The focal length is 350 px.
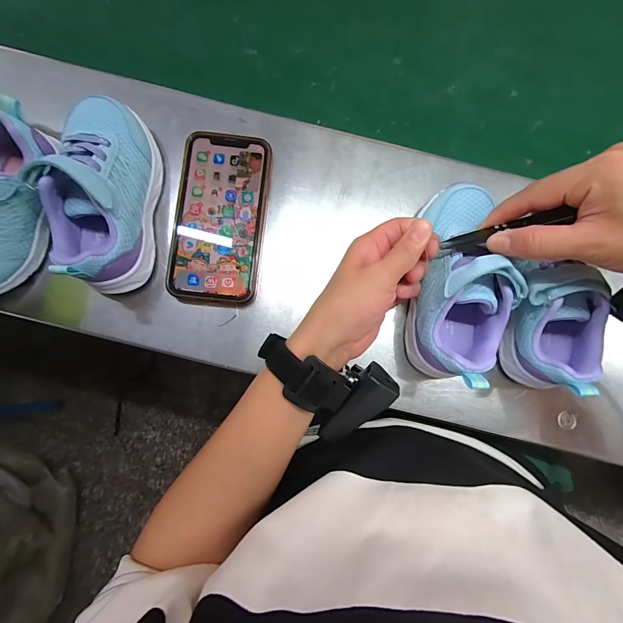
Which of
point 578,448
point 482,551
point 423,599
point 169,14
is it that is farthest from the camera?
point 169,14

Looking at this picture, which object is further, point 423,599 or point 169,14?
point 169,14

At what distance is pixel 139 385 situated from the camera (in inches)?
39.86

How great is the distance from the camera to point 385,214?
1.054 feet

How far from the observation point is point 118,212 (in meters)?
0.266

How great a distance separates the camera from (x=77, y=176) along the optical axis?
23.8 centimetres

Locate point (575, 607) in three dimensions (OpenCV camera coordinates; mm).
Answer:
(137, 154, 179)

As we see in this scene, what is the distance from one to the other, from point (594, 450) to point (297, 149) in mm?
387

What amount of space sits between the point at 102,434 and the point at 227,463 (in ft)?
3.122

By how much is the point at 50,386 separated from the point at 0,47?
92.8 centimetres

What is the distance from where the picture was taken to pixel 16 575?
844 millimetres

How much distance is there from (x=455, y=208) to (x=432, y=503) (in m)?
0.225

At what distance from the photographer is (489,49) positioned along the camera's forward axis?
1.209ft

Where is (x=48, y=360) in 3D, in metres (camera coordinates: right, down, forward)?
(-0.721, 0.135, 0.948)

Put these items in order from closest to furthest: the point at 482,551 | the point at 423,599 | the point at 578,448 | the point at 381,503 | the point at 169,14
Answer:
the point at 423,599 < the point at 482,551 < the point at 381,503 < the point at 578,448 < the point at 169,14

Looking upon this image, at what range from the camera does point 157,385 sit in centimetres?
101.4

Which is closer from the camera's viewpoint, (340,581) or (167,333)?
(340,581)

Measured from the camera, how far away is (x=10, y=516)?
79.2 cm

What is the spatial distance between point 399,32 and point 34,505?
125.0 centimetres

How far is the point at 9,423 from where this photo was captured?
0.964m

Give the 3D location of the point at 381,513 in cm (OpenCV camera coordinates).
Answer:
(4.7, 13.7, 23.4)

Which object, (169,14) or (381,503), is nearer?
(381,503)

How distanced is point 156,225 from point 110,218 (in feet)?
0.191
